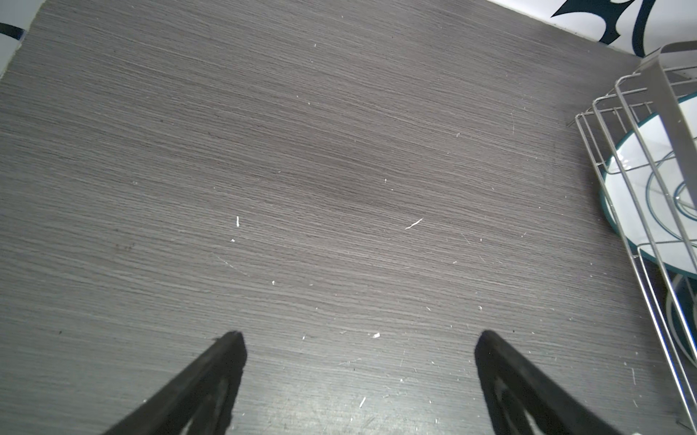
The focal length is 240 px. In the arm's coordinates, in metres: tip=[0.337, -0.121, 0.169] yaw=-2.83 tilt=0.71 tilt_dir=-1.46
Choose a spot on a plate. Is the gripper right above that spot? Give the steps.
Plate: pixel (642, 178)
Spot straight below the gripper: (328, 300)
Offset right in the picture ≈ 0.344 m
Offset up in the picture ≈ 0.119 m
Picture right, in the arm's axes = (cos(yaw), sin(yaw)) = (cos(-2.83), sin(-2.83)) = (-0.952, -0.307)
Picture up, in the arm's axes = (-sin(yaw), cos(yaw)) = (0.307, -0.952)
Move = offset right × picture right + offset up × picture up = 0.344 × (-0.952, -0.307) + 0.119 × (0.307, -0.952) = (-0.291, -0.219) m
Target = tip + move = (0.337, -0.121) + (-0.291, -0.219) = (0.046, -0.340) m
Distance to move = √((-0.291)² + (-0.219)²) = 0.364 m
Lined up (within 0.02 m)? 0.364 ≥ 0.02, so no
